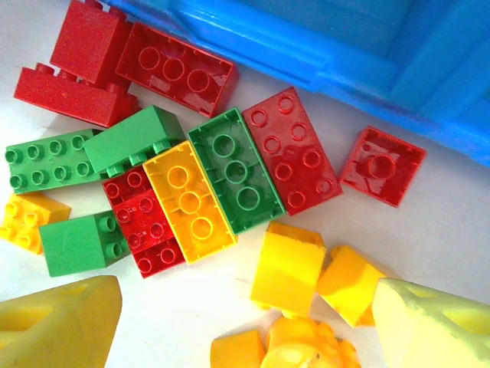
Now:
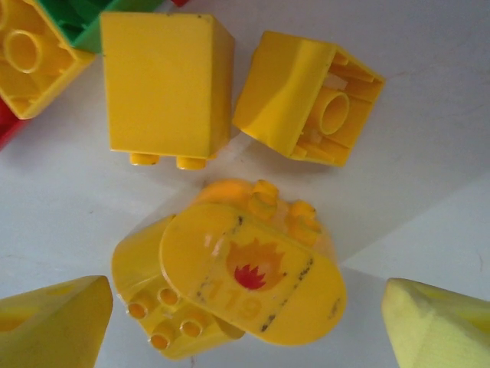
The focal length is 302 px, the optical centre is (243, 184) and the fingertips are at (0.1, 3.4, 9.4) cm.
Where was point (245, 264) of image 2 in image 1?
out of view
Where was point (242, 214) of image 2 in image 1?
[319, 352]
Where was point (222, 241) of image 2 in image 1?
[304, 366]
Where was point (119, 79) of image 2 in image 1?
[265, 267]
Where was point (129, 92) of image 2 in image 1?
[269, 274]
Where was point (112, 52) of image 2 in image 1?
[266, 252]
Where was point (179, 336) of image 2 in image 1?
out of view
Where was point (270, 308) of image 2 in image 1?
out of view
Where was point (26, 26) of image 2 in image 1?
[208, 216]
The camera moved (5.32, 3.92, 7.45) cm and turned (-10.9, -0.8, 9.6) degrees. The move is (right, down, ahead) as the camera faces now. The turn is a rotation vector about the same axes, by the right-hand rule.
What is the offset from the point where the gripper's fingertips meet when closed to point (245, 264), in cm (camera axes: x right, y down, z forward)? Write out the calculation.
Same point in image 1: out of view, so can't triangulate
Depth ≈ 9.5 cm
Right of the camera = (x - centre x) · depth / focal length = (245 - 243) · 9.5 / 302 = 0.1 cm
Down from the camera = (y - centre y) · depth / focal length = (264 - 184) · 9.5 / 302 = 2.5 cm
Offset = (right, down, depth) - fingertips = (0.1, 2.5, 9.5) - (0.1, 3.4, 9.4) = (0.0, -0.9, 0.1) cm
Would closing now pinch that exact spot? yes
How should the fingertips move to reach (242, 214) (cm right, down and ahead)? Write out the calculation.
Same point in image 1: (319, 352)
Lens distortion: small
Without the rotation = (319, 352) rotated by (10.9, 0.8, -9.6) degrees = (338, 270)
Shift in x = 338 - 242 = 96 px
Pixels from centre = 338 - 243 = 95 px
Depth = (focal length · move right - pixels from centre · move ahead) / shift = (302 · 5.32 - 95 · 7.45) / 96 = (1606.64 - 707.75) / 96 = 898.89 / 96 = 9.4 cm
Right of the camera = (x - centre x) · depth / focal length = (242 - 243) · 9.4 / 302 = 0.0 cm
Down from the camera = (y - centre y) · depth / focal length = (214 - 184) · 9.4 / 302 = 0.9 cm
Offset = (right, down, depth) - fingertips = (0.0, 0.9, 9.4) - (0.1, 3.4, 9.4) = (-0.1, -2.5, 0.0) cm
Would closing now pinch that exact spot? no
